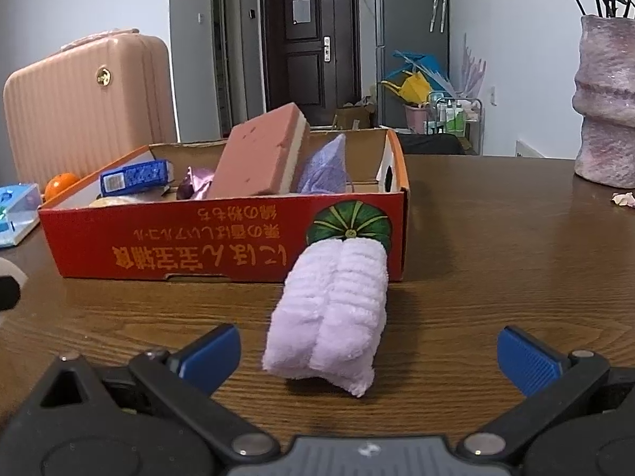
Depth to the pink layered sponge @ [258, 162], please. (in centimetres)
29.0
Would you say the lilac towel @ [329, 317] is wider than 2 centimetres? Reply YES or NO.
YES
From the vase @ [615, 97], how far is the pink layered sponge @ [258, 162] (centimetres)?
44.3
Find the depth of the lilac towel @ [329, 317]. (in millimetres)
185
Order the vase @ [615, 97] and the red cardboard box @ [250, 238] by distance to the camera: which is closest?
red cardboard box
